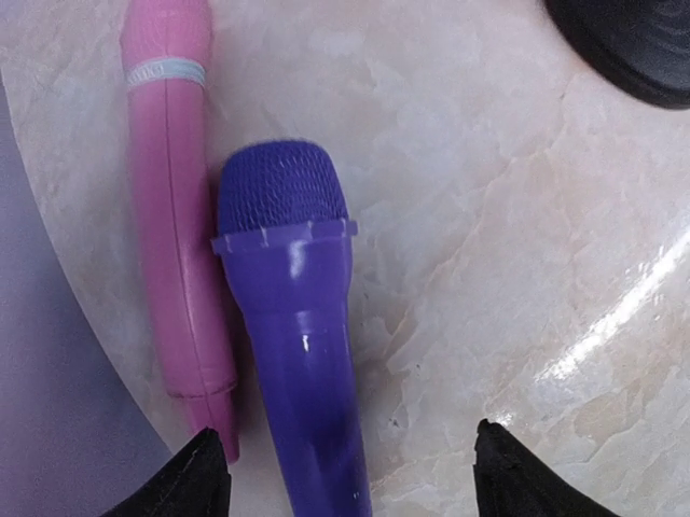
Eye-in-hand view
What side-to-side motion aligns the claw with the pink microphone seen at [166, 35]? Around 7.7 centimetres to the left.
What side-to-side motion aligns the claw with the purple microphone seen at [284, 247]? Around 1.9 centimetres to the left.
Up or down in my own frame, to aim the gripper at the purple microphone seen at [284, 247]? It's up in the gripper's frame.
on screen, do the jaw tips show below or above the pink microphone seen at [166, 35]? The jaw tips appear below the pink microphone seen at [166, 35] in the camera image.
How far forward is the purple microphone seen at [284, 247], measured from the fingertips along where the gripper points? Close to 3.7 centimetres.
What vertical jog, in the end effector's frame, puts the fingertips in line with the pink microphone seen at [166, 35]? It's 11.5 centimetres up in the gripper's frame.
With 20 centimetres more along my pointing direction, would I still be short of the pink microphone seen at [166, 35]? No.
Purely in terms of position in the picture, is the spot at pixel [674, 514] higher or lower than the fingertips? In the picture, the spot at pixel [674, 514] appears lower than the fingertips.
